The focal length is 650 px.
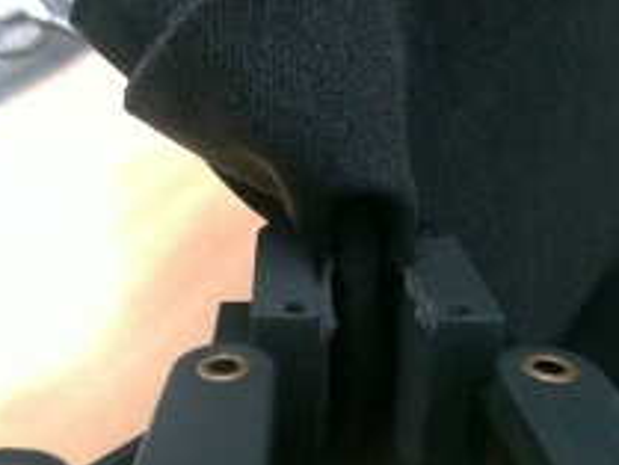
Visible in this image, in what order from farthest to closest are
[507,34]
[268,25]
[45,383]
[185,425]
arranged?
1. [45,383]
2. [507,34]
3. [268,25]
4. [185,425]

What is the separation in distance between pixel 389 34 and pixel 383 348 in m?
0.048

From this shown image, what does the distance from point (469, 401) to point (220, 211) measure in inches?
10.61

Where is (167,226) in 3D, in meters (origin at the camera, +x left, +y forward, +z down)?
(0.074, 0.336, -0.003)

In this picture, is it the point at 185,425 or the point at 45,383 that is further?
the point at 45,383

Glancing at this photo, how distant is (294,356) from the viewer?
0.275 ft

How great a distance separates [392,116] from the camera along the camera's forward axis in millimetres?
98

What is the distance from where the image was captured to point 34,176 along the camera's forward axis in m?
0.378

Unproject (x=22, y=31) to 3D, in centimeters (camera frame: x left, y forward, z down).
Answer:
(89.8, 205.1, -62.6)

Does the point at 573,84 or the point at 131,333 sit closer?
the point at 573,84

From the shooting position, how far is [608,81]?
0.514 ft

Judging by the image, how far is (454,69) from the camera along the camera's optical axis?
0.121 meters

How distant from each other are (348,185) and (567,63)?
7.6 cm

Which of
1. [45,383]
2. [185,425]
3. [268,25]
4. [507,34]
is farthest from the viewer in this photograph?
[45,383]

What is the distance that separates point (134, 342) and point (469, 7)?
0.692 ft

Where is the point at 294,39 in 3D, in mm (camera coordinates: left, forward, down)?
(2, 92, -27)

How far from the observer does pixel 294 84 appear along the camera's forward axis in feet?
0.305

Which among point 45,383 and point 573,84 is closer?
point 573,84

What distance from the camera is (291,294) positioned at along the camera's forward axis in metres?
0.088

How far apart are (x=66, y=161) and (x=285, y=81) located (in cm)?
32.5

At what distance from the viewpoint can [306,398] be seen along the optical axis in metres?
0.085

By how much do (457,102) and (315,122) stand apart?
0.040m

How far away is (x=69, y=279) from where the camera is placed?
1.029 feet
